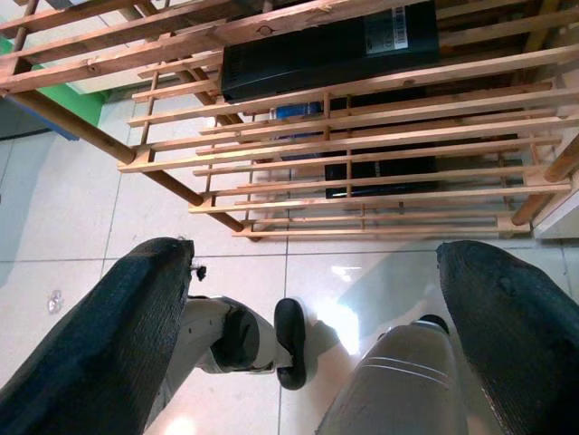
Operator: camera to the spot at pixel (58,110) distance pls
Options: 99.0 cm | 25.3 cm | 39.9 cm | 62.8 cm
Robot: 39.9 cm
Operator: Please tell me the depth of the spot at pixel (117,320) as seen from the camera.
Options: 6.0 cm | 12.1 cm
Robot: 6.0 cm
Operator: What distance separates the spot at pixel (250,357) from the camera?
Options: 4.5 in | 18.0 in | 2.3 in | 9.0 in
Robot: 18.0 in
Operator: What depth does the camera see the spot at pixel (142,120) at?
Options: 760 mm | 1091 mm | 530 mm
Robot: 530 mm
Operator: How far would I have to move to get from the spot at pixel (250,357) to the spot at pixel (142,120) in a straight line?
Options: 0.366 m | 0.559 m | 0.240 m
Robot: 0.366 m
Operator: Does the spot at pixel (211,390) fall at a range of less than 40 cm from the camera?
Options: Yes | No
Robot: No
